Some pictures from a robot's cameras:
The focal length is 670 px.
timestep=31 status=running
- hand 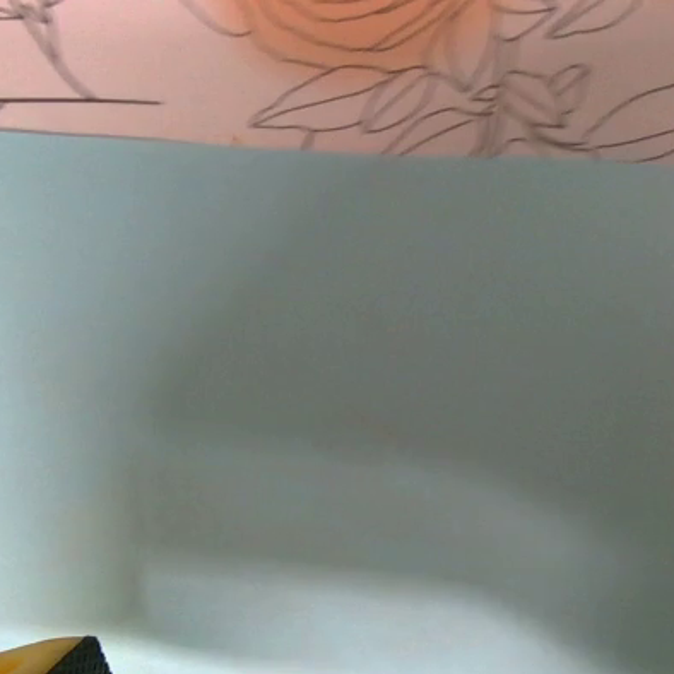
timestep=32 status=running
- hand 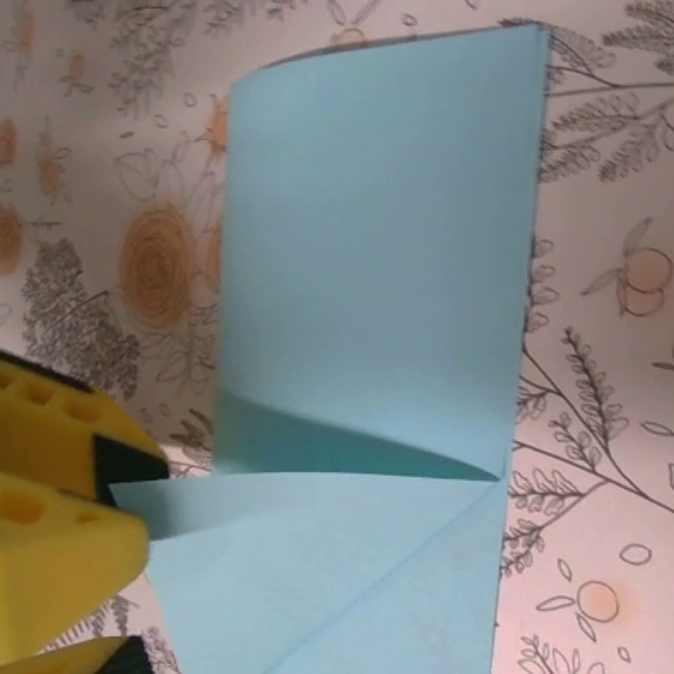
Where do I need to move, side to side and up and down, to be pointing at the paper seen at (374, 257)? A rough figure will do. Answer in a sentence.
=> The lateral and vertical move bringing the gripper in line with the paper seen at (374, 257) is 1 centimetre to the left and 3 centimetres up.
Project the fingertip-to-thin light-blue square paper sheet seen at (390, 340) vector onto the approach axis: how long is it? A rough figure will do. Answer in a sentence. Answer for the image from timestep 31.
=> Projected onto the approach axis, the distance from the fingertips to the thin light-blue square paper sheet seen at (390, 340) comes to 2 centimetres.
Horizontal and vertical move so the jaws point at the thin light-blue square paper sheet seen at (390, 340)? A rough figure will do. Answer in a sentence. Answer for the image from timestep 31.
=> Aligning the claw with the thin light-blue square paper sheet seen at (390, 340) in the end effector's frame takes 1 centimetre to the left and 4 centimetres up.
